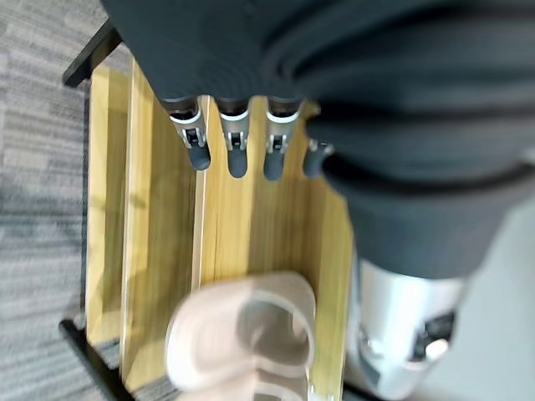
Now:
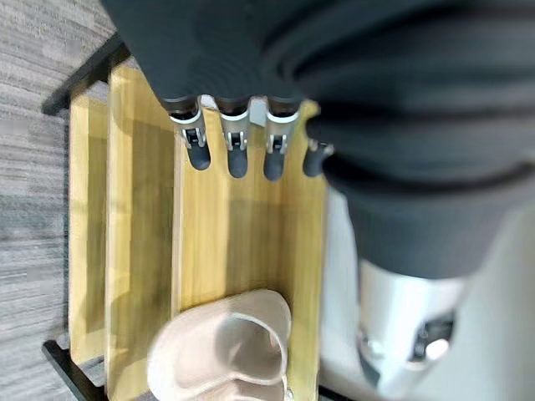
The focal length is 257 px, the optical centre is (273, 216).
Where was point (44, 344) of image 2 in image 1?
[61, 323]
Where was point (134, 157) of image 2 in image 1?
[154, 127]
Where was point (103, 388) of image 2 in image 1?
[117, 370]
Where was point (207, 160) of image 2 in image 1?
on the gripper
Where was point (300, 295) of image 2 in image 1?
[326, 282]
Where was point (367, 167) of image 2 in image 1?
on the gripper
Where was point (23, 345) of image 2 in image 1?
[41, 322]
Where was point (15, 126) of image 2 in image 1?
[35, 98]
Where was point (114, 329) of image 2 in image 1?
[130, 307]
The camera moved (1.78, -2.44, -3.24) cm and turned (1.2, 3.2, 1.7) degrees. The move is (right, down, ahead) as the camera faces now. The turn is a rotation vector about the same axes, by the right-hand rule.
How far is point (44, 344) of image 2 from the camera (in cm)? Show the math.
In image 1: (61, 323)
Lens distortion: small
Corrected for the turn = (61, 323) rotated by (-1.2, -3.2, -1.7) degrees = (37, 342)
Disparity in x = 37 - 44 = -7 px, too small to triangulate
Depth by eye ≈ 52.8 cm
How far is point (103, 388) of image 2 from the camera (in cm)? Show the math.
In image 1: (117, 370)
Lens distortion: small
Corrected for the turn = (117, 370) rotated by (-1.2, -3.2, -1.7) degrees = (99, 388)
Disparity in x = 99 - 103 = -4 px, too small to triangulate
Depth by eye ≈ 40.9 cm
